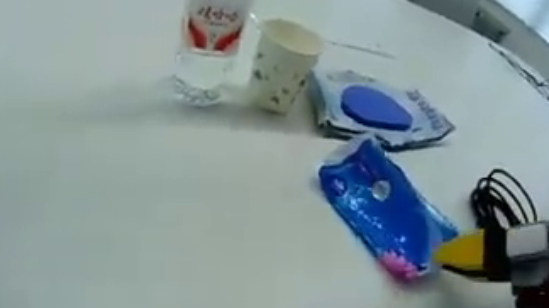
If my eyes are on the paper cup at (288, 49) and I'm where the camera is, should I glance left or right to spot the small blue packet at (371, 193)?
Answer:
Right
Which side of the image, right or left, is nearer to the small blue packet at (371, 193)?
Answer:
Right
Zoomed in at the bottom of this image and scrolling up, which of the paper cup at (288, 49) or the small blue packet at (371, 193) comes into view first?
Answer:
The small blue packet
